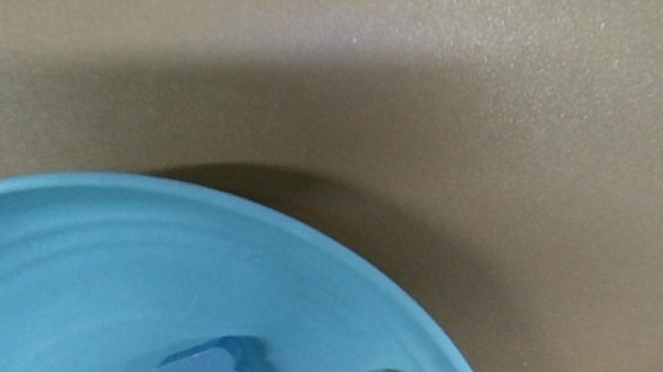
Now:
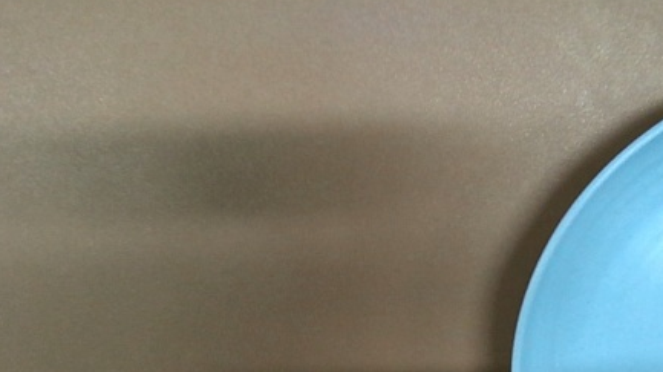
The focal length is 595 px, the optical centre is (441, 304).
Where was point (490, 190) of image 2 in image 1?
out of view
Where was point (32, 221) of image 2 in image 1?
out of view
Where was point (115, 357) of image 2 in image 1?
out of view
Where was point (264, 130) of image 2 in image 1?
out of view
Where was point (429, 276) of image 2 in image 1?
out of view
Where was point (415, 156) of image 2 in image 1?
out of view
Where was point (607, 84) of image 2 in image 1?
out of view
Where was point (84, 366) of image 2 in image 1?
out of view
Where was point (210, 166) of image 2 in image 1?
out of view
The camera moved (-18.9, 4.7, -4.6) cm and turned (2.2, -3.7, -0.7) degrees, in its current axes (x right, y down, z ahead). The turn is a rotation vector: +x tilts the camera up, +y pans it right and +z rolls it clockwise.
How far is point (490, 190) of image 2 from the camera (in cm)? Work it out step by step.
Same point in image 1: out of view, so can't triangulate
Estimated depth ≈ 21.1 cm
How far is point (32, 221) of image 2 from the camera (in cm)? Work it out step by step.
Same point in image 1: out of view, so can't triangulate
Estimated depth ≈ 21.5 cm
